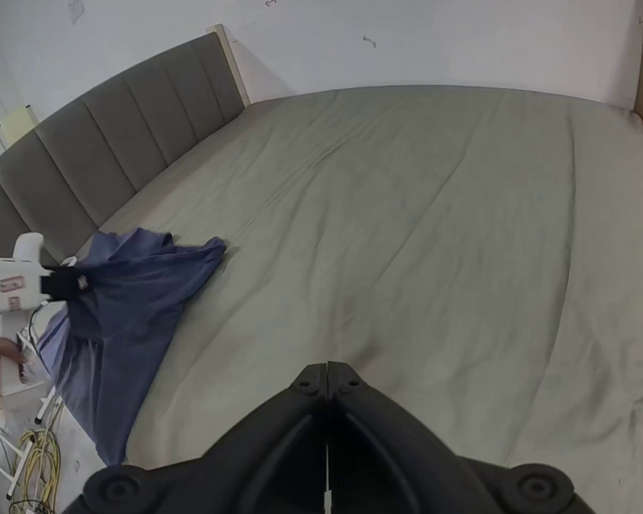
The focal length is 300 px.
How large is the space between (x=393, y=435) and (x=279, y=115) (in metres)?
1.031

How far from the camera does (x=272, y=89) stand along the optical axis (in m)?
1.118

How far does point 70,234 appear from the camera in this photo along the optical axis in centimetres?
65.0

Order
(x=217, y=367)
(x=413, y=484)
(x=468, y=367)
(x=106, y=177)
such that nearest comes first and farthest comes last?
1. (x=413, y=484)
2. (x=468, y=367)
3. (x=217, y=367)
4. (x=106, y=177)

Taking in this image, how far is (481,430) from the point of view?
0.723ft

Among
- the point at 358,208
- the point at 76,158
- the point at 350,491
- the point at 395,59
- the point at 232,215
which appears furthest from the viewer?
the point at 395,59

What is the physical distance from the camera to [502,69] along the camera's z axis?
0.712m

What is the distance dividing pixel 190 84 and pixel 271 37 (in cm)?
35.9

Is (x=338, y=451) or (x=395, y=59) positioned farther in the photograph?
(x=395, y=59)

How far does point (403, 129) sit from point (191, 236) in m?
0.521

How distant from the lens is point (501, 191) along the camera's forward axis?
42.3cm

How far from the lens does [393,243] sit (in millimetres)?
406

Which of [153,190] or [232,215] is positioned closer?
[232,215]

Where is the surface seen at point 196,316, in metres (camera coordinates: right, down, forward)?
(-0.178, 0.086, 0.400)

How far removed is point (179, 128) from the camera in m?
0.909

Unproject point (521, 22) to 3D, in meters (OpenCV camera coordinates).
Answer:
(0.594, -0.684, 0.571)

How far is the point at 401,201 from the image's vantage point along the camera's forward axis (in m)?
0.464

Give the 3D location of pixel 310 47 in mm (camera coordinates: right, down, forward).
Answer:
(-41, -763, 924)

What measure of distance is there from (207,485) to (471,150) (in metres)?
0.626

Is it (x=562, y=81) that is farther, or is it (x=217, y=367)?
(x=562, y=81)

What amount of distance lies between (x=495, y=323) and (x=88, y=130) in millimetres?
1010

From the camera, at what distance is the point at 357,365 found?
30.1 centimetres

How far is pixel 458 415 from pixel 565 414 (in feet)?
0.367
